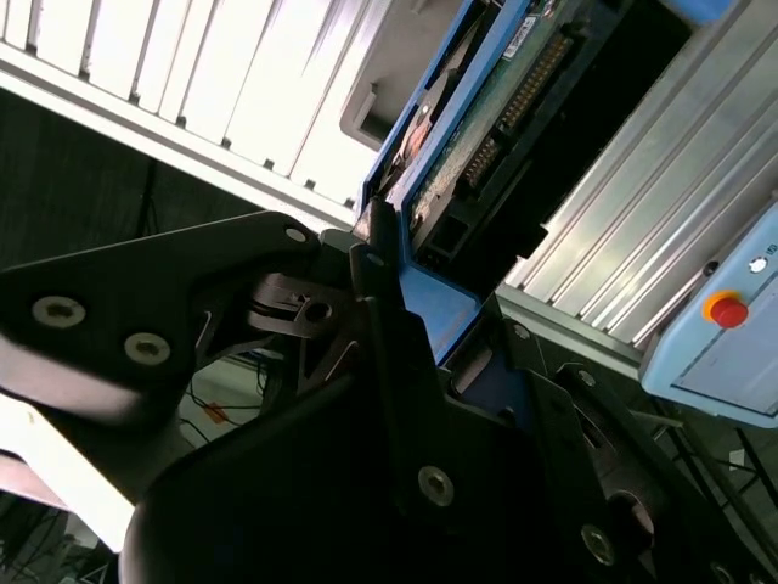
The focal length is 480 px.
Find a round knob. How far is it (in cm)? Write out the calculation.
Position in the image: (727, 313)
Edge pixels: (718, 300), (741, 324)
Size in the image = √((741 − 718)² + (324 − 300)²) = 33 px
Actual size ≈ 3.0 cm
Distance from the camera = focal length × actual size ÷ size in the image = 480 × 3.0 ÷ 33 = 43.6 cm
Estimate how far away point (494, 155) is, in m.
0.12
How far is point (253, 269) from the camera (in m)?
0.10
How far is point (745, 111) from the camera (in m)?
0.41
